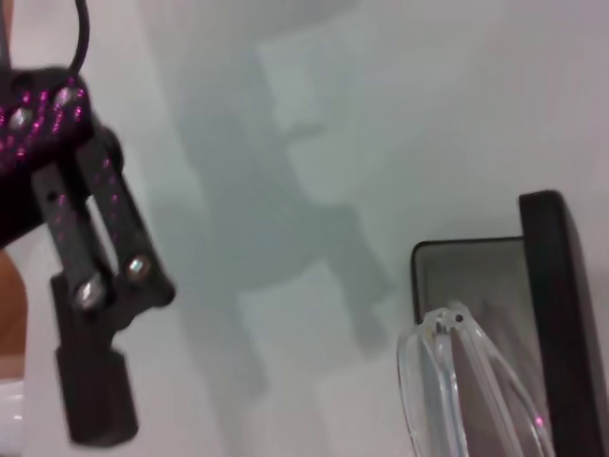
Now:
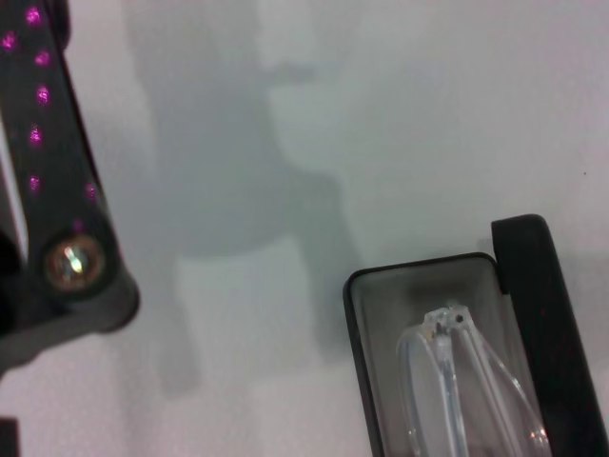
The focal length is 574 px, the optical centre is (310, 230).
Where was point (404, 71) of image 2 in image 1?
[407, 107]
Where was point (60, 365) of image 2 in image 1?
[180, 384]
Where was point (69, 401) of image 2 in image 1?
[192, 410]
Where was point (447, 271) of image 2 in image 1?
[470, 261]
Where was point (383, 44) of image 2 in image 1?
[386, 89]
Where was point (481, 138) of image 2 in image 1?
[482, 147]
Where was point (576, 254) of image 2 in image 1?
[584, 227]
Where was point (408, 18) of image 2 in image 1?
[403, 64]
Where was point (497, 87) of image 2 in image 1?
[488, 102]
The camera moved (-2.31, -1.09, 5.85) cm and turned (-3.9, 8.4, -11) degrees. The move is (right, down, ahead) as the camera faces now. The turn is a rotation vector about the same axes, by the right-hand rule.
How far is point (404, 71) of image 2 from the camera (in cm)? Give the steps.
Same point in image 1: (407, 107)
Lens distortion: small
Without the rotation = (407, 107) rotated by (3.9, -8.4, 11) degrees = (349, 81)
Parallax in x = 349 − 404 = -55 px
Pixels from centre = 349 − 310 = 39 px
Depth = (focal length × move right − pixels from centre × move ahead) / parallax = (574 × (-2.31) − 39 × 5.85) / (-55) = (-1325.94 − 228.15) / (-55) = -1554.09 / (-55) = 28.3 cm
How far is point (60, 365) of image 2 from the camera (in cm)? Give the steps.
Same point in image 1: (180, 384)
Lens distortion: small
Without the rotation = (180, 384) rotated by (3.9, -8.4, 11) degrees = (66, 313)
Parallax in y = 313 − 365 = -52 px
Pixels from centre = 313 − 230 = 83 px
Depth = (focal length × move down − pixels from centre × move ahead) / parallax = (574 × (-1.09) − 83 × 5.85) / (-52) = (-625.66 − 485.55) / (-52) = -1111.21 / (-52) = 21.4 cm
